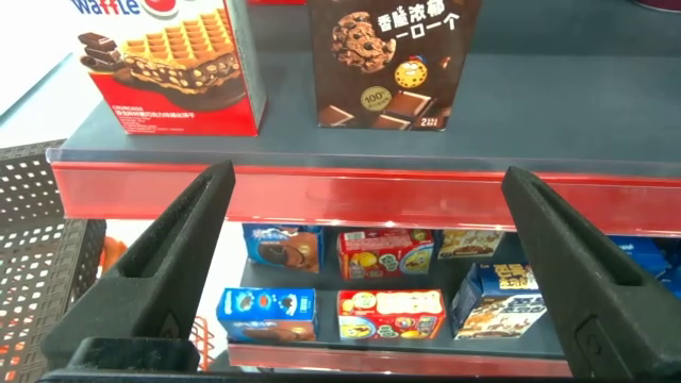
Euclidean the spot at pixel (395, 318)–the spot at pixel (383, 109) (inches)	11.6
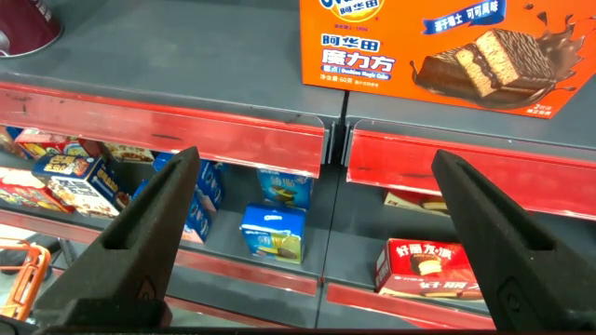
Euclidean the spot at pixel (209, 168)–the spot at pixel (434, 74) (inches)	17.4
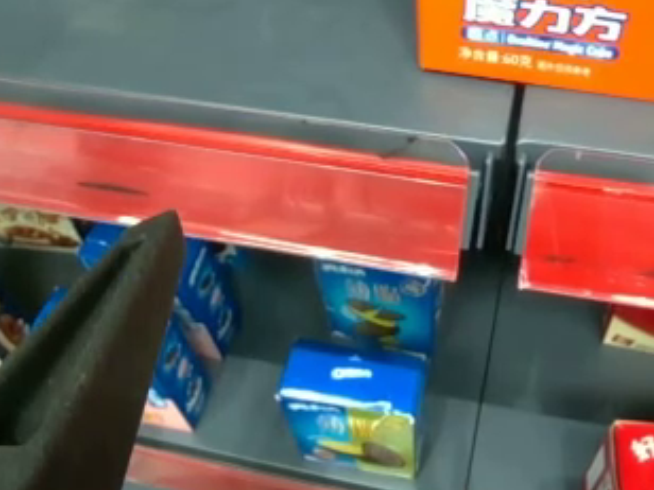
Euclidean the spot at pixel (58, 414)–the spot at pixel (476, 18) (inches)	7.2
